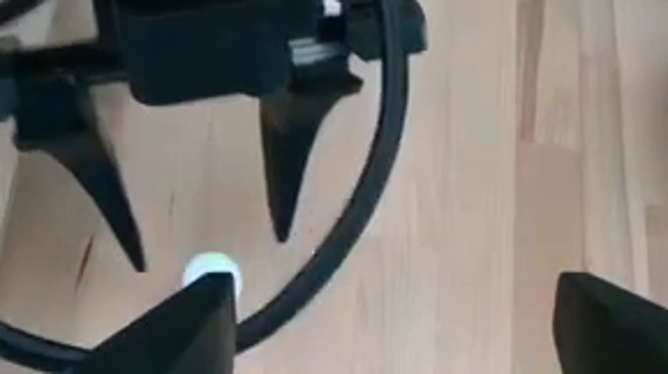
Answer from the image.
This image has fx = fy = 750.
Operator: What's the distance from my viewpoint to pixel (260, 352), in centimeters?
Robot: 38.2 centimeters
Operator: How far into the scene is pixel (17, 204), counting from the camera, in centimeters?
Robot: 36.8 centimeters
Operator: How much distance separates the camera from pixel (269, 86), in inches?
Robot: 9.0 inches
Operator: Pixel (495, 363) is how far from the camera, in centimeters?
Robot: 42.0 centimeters
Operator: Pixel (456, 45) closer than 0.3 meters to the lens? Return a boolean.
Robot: false
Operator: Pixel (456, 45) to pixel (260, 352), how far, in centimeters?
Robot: 23.6 centimeters
